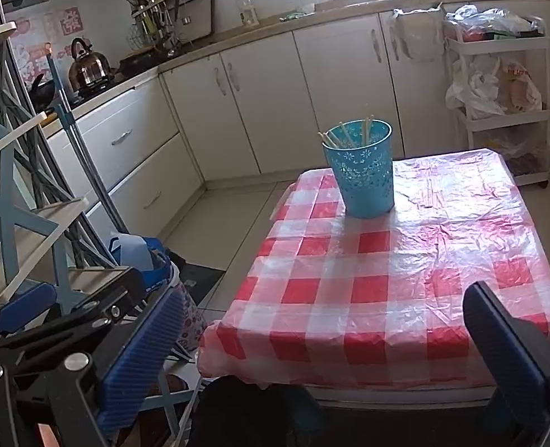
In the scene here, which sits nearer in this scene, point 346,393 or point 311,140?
point 346,393

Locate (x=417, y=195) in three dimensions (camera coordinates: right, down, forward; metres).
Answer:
(0.289, -0.054, 0.656)

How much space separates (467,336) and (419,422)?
42.8cm

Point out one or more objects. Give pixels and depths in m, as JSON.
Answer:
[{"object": "white cart", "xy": [501, 97], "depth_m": 1.028}]

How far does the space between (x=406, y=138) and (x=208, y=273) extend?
1.041 metres

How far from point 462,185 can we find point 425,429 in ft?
1.834

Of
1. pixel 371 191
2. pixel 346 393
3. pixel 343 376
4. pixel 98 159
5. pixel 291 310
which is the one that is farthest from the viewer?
pixel 98 159

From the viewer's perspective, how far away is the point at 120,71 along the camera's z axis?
71.31 inches

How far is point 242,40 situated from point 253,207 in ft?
2.625

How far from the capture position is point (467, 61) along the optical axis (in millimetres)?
917

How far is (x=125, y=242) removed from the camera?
98.3 centimetres

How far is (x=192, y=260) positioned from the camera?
1512 mm

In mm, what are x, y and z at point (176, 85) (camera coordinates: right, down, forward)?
(-533, -699, 1639)

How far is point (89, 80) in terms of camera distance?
1482 mm

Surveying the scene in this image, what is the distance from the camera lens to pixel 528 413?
0.212ft

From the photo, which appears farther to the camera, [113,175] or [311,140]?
[311,140]

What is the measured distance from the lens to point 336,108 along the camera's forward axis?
1455 millimetres

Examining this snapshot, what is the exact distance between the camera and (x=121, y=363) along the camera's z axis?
0.275ft
